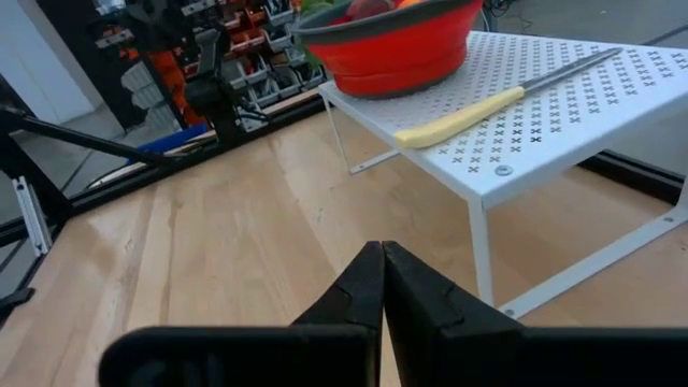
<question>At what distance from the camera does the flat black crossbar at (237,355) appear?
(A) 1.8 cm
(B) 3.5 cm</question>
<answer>(B)</answer>
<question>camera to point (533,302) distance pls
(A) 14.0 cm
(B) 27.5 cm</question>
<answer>(B)</answer>
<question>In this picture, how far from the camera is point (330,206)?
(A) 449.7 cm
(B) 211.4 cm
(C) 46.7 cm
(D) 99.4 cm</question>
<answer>(C)</answer>
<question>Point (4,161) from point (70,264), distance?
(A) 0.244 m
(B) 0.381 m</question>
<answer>(A)</answer>
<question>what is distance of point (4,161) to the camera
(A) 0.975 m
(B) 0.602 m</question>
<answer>(B)</answer>
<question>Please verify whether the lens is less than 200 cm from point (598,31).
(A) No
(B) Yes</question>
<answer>(A)</answer>
